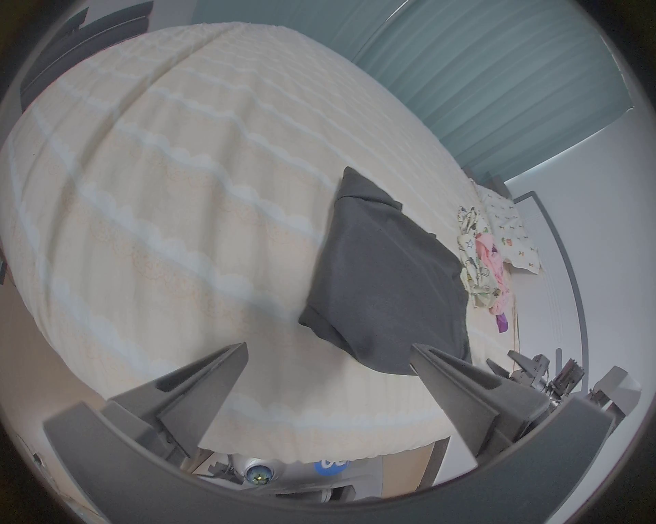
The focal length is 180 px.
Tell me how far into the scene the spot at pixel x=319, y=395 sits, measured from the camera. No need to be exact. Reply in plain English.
I'd estimate 13 centimetres.
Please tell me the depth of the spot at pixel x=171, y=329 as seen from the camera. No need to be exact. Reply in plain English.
It's about 9 centimetres away.
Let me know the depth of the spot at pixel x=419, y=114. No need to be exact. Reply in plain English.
Approximately 104 centimetres.
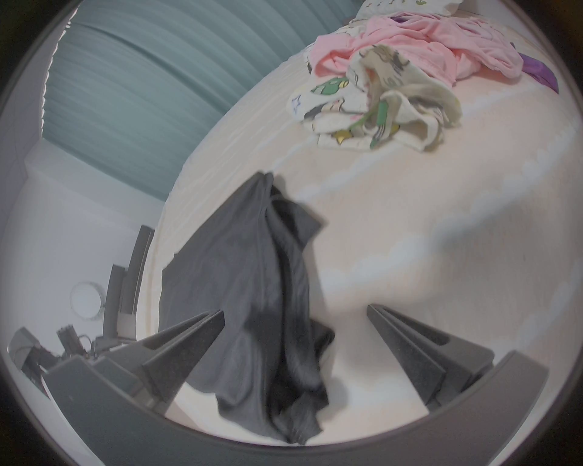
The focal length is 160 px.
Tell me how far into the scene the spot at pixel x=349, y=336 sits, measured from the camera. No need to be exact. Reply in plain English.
I'd estimate 8 centimetres.
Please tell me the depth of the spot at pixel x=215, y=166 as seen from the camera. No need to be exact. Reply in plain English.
It's about 38 centimetres away.
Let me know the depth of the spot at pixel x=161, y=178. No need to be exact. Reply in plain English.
Approximately 165 centimetres.
